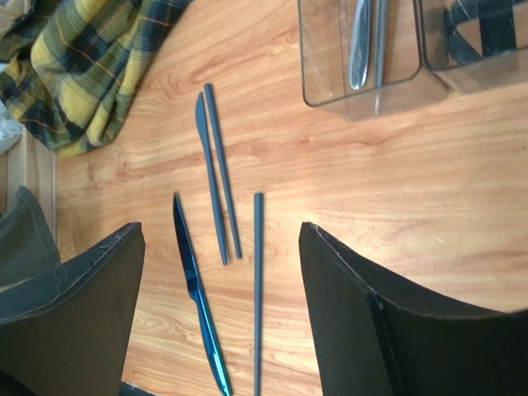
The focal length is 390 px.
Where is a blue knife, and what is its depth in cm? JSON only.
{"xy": [181, 231], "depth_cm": 43.3}
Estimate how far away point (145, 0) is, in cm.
47.0
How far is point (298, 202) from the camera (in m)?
0.337
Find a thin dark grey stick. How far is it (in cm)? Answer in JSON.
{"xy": [208, 86], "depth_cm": 41.9}
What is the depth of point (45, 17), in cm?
59.2
